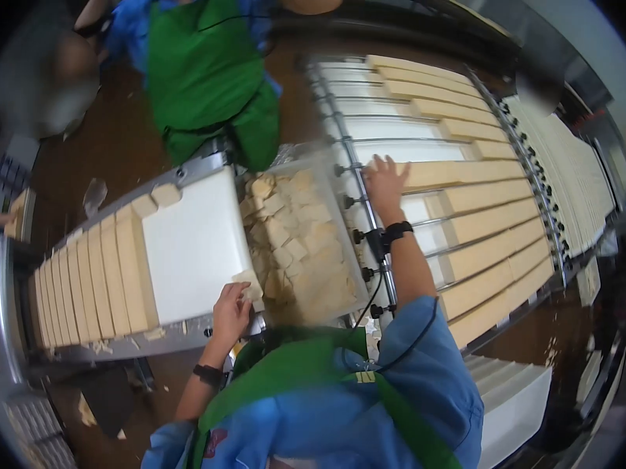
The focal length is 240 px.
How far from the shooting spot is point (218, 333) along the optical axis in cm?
42.1

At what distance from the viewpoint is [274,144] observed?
91.7cm

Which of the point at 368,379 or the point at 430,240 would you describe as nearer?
the point at 368,379

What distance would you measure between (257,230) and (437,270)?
0.621m

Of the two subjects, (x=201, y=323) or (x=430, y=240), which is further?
(x=430, y=240)

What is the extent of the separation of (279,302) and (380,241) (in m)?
0.499

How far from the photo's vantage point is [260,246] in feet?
2.848

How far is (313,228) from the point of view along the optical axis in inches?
38.54

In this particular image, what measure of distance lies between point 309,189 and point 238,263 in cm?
60.5

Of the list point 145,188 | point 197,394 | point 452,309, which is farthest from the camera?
point 145,188

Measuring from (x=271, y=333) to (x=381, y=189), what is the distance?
0.453 m

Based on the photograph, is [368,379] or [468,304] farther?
[468,304]

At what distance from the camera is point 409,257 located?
0.439m

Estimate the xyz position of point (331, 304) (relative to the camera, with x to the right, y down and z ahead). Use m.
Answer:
(0.075, 0.278, 0.933)

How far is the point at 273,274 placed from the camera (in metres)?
0.831

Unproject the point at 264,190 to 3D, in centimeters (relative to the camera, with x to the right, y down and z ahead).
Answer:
(-17.5, -16.2, 85.9)

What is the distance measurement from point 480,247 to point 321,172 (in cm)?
72.8

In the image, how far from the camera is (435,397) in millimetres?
174

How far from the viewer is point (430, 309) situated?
32.4cm

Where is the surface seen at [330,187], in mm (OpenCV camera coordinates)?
(74, -198, 990)

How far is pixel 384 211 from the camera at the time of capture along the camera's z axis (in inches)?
20.66

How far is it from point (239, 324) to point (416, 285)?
35.3 cm

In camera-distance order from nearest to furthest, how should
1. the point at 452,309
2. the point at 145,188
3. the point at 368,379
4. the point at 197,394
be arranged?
1. the point at 368,379
2. the point at 197,394
3. the point at 452,309
4. the point at 145,188
